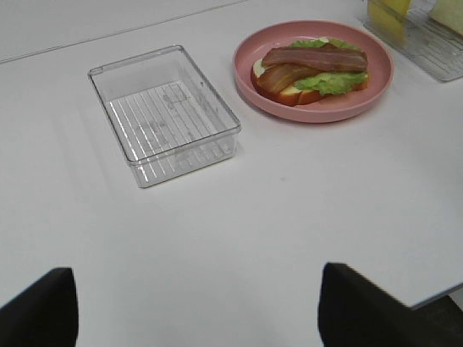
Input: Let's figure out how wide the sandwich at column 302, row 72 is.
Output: I'd put it at 15.1 cm.
